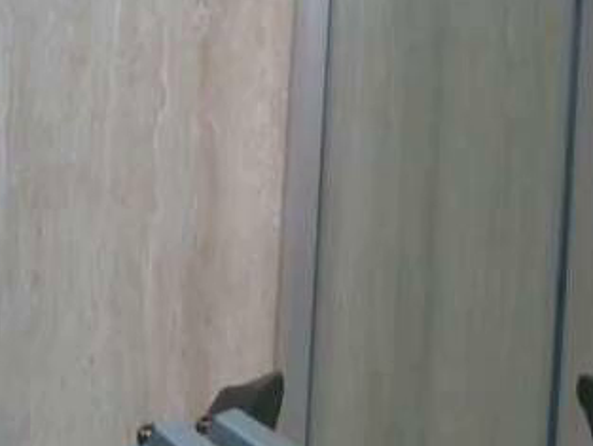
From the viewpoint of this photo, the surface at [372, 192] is 0.582 meters away.
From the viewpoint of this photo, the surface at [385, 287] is 0.545 meters away.
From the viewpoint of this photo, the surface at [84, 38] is 0.609 meters away.
